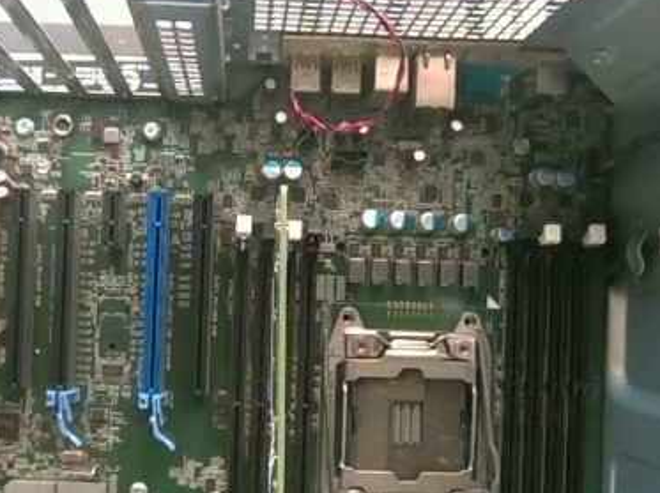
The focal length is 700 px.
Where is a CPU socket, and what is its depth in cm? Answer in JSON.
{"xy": [409, 426], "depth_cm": 31.6}
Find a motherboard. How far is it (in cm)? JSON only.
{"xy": [207, 322], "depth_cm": 31.4}
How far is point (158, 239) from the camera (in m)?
0.313
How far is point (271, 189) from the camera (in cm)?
31.9
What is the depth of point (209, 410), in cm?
31.8
